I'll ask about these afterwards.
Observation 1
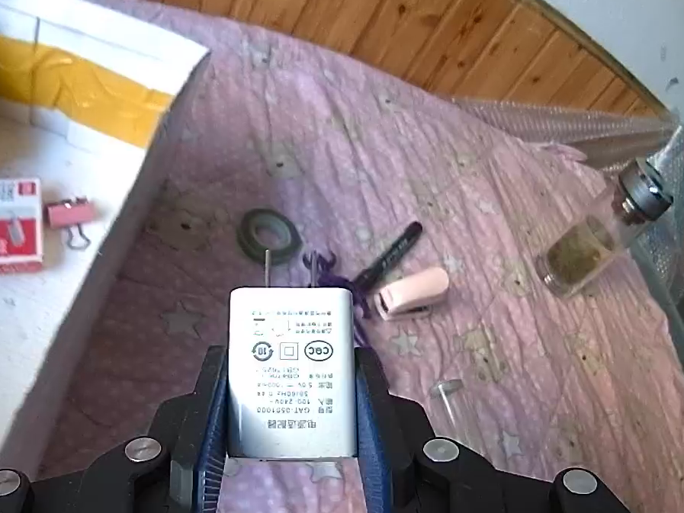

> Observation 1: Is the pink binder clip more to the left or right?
left
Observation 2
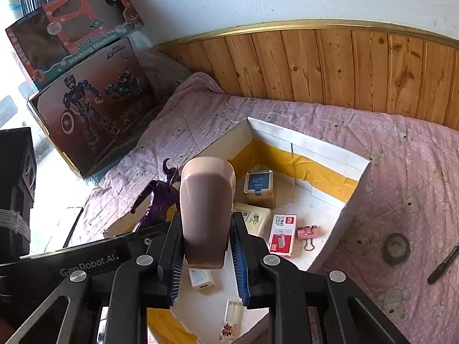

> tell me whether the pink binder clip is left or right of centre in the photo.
right
